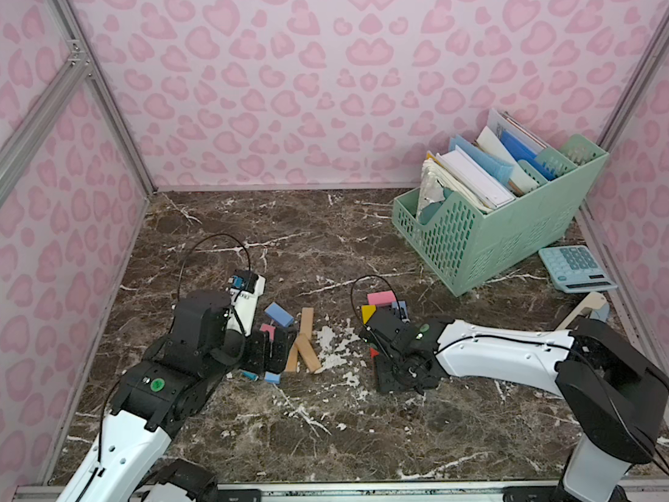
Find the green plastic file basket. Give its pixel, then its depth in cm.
(467, 247), 89.6 cm
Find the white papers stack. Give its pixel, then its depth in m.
(444, 170), 0.897 m
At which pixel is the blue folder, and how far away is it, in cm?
(519, 149), 99.5 cm
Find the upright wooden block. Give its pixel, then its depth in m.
(307, 312), 0.986 m
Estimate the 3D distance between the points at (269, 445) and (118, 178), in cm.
74.3
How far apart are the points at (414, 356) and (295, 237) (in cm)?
55.8
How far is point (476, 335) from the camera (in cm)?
59.3
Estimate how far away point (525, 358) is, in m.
0.522
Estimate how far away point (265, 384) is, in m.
0.896
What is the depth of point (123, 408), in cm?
49.6
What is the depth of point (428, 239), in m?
1.033
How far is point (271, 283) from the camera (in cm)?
104.9
